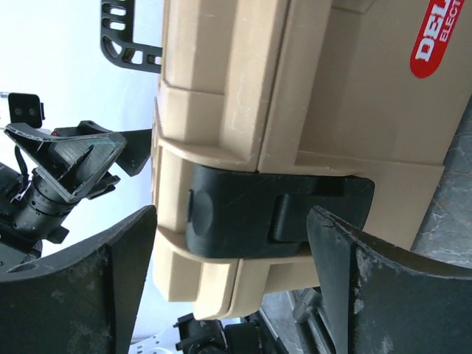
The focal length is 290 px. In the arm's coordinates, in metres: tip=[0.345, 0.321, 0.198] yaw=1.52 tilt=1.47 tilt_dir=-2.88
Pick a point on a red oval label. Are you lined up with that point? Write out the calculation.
Red oval label: at (443, 12)
Where the gripper would land, going straight down: (230, 212)
Error right in the picture ~ 0.066 m
Error up in the picture ~ 0.106 m
Picture right, in the arm's axes = (cos(yaw), sin(yaw)) = (cos(1.52), sin(1.52)) = (0.051, 0.999)
Picture up, in the arm's axes = (-sin(yaw), cos(yaw)) = (-0.999, 0.051)
Move = error right * picture right + error up * picture up = 0.066 * (0.051, 0.999) + 0.106 * (-0.999, 0.051) = (-0.103, 0.071) m
New position = tip + move = (0.345, 0.321) + (-0.103, 0.071) = (0.242, 0.392) m
Length of the move = sqrt((-0.103)**2 + 0.071**2) = 0.125 m
Lined up (within 0.02 m)? 0.125 >= 0.02, so no
